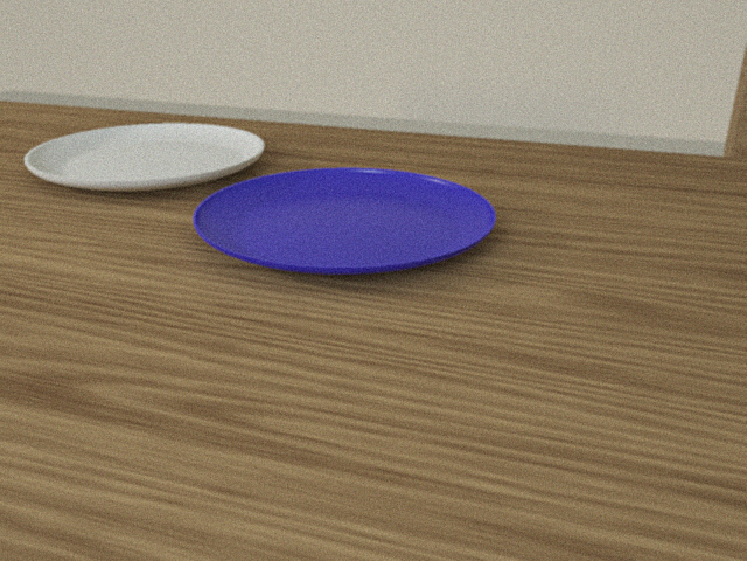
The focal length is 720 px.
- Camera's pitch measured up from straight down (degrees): 65
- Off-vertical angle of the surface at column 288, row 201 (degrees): 89
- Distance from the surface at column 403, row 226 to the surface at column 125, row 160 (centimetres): 24.4
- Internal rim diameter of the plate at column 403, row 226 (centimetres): 16.6
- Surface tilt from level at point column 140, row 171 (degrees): 0
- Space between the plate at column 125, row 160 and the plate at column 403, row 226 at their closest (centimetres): 3.0
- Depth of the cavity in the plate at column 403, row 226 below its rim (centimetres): 1.0
